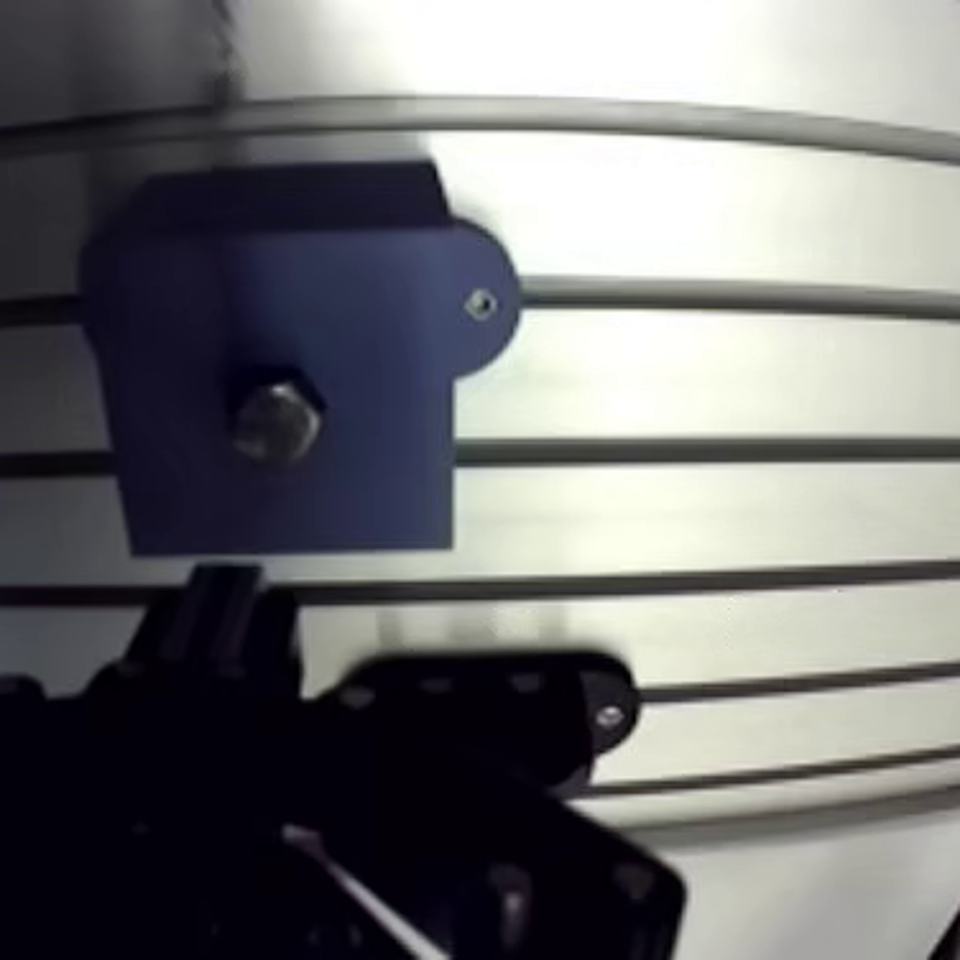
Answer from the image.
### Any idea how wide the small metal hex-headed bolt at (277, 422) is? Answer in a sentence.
A gripper closing on the small metal hex-headed bolt at (277, 422) needs an opening of about 0.017m.

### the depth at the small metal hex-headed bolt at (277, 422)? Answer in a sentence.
Along the camera's viewing axis, the small metal hex-headed bolt at (277, 422) is 0.193m out.

